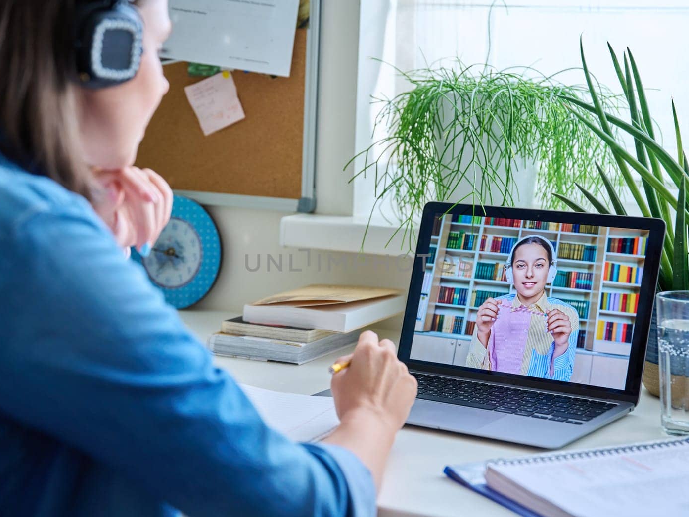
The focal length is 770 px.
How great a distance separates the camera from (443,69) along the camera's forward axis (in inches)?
50.7

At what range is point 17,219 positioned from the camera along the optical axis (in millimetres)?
443

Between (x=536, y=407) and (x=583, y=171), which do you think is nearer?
(x=536, y=407)

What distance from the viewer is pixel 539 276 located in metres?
1.01

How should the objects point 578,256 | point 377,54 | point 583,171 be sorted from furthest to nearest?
point 377,54
point 583,171
point 578,256

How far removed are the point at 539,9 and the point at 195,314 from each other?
2.86 feet

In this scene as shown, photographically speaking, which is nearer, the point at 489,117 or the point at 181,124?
the point at 489,117

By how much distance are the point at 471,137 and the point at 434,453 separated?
565 mm

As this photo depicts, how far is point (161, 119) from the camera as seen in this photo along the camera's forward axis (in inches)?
62.6

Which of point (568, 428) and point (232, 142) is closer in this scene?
point (568, 428)

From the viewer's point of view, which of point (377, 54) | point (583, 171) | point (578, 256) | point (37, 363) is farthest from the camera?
point (377, 54)

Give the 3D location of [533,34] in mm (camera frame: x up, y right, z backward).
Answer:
(408, 345, -1394)

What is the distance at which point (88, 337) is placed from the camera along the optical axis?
0.44m

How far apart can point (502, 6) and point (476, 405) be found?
0.82 meters

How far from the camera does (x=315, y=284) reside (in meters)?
1.46

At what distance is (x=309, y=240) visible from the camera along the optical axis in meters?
1.42

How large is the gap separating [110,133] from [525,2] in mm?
1028

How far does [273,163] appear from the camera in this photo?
5.00 ft

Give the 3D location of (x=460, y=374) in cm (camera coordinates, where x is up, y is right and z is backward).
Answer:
(-16, 16, -102)

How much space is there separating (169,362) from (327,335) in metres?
0.75

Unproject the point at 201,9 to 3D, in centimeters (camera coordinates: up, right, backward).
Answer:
(49, -28, -151)

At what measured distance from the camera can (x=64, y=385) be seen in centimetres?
44

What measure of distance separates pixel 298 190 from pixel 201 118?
25 cm
